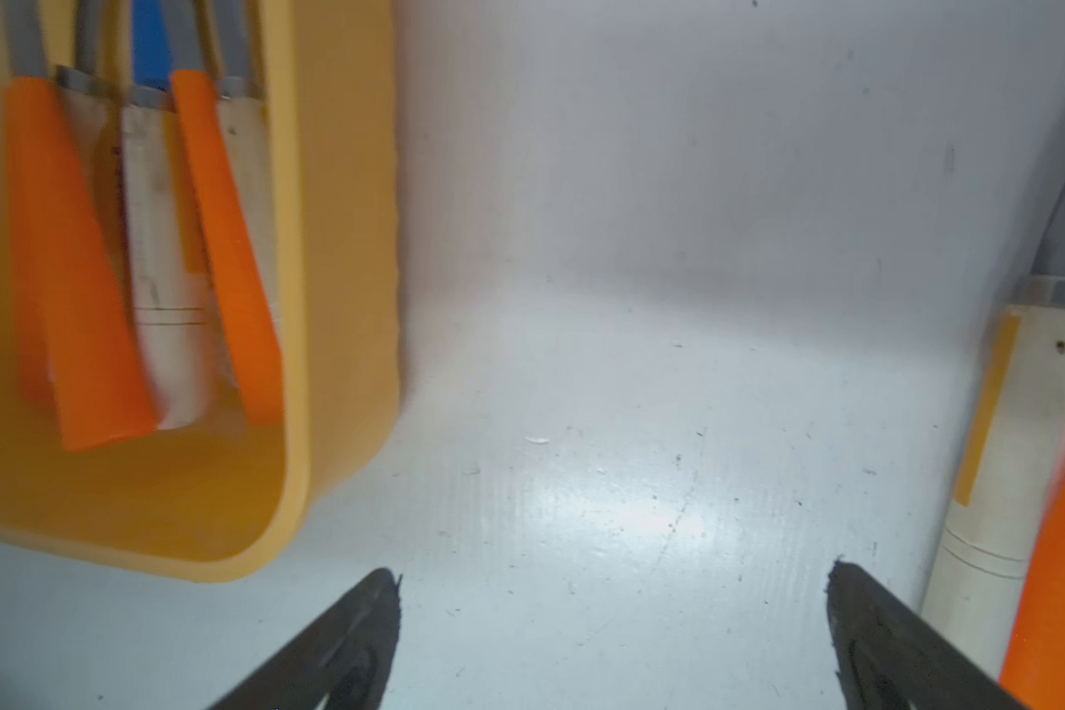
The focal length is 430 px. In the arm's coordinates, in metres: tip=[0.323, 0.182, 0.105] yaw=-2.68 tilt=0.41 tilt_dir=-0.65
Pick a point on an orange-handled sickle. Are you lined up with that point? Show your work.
Orange-handled sickle: at (1062, 621)
Where the gripper would land: (618, 444)
Offset right in the image ≈ 0.147 m
Offset up in the image ≈ -0.041 m
Image right, in the arm's axes = (cos(yaw), sin(yaw)) = (cos(-2.68), sin(-2.68)) = (-0.895, -0.445)
Image up, in the arm's axes = (-sin(yaw), cos(yaw)) = (0.445, -0.895)
Move = offset right · image right + offset up · image up = 0.147 · (-0.895, -0.445) + (-0.041) · (0.445, -0.895) = (-0.150, -0.029) m
Goal = tip + move = (0.323, 0.182) + (-0.150, -0.029) = (0.173, 0.153) m
Length of the move = √((-0.150)² + (-0.029)²) = 0.153 m
Lined up (within 0.02 m)? 0.153 ≥ 0.02, so no
